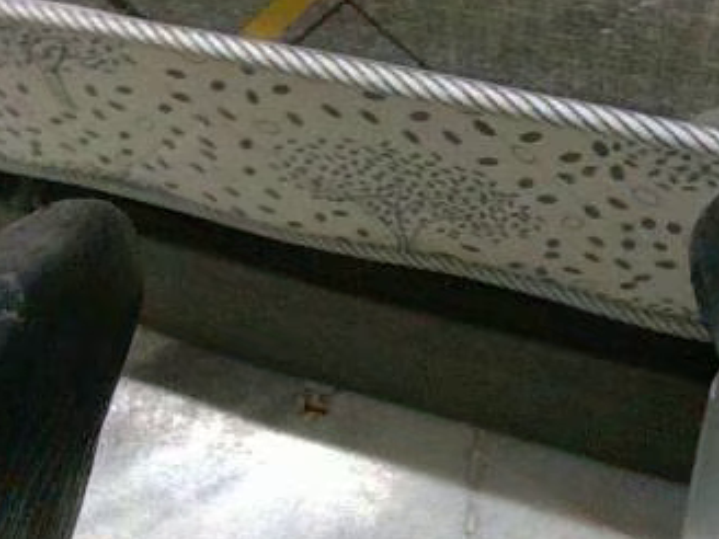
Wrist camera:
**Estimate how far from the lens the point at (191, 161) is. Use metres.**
0.383 metres.

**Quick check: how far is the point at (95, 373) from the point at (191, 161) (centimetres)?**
approx 30.2 centimetres

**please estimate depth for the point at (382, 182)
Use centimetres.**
I'd estimate 33.9 centimetres.

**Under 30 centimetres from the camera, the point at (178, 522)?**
no

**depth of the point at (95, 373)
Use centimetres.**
9.0 centimetres or so.

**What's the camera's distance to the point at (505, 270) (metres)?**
It's 0.371 metres away.

